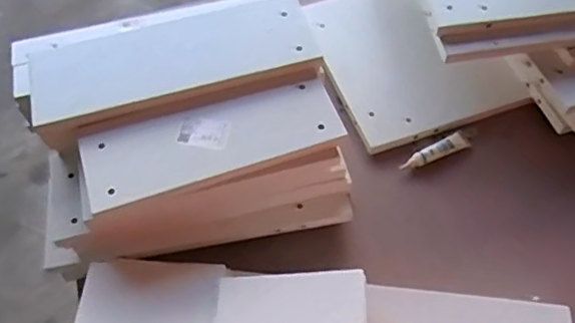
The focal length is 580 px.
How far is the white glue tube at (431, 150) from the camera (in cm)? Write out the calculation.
Edges: (399, 167), (468, 138)
True size ~ 10.9 cm
Apparent size = sqrt((468 - 399)**2 + (167 - 138)**2) = 75 px
Depth = focal length * true size / apparent size = 580 * 10.9 / 75 = 84.3 cm
